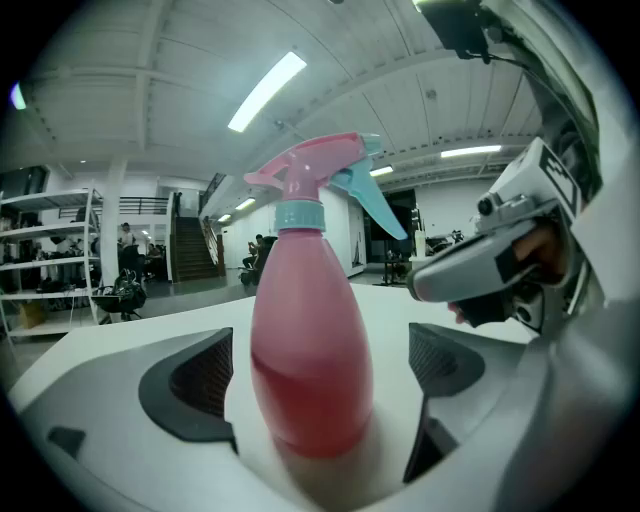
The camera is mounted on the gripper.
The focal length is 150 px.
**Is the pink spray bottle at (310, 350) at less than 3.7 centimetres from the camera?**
no

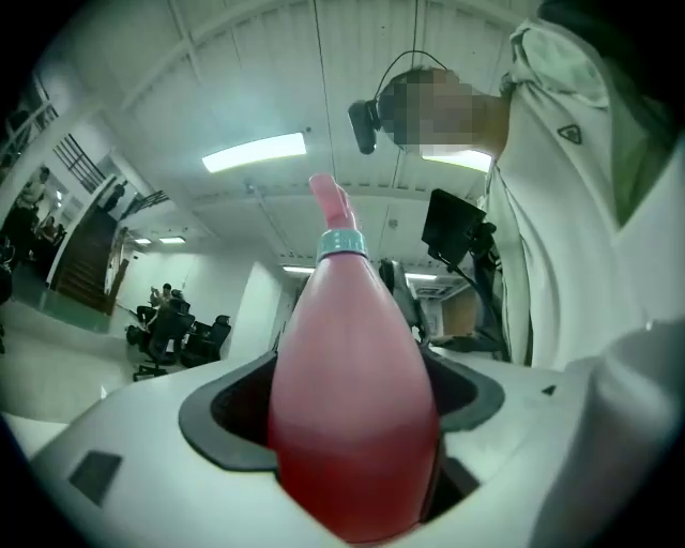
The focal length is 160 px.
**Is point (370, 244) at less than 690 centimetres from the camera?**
yes

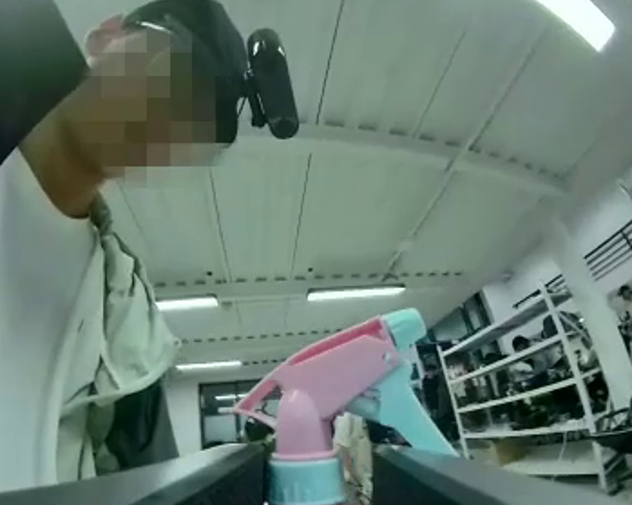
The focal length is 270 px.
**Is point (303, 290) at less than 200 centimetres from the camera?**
no

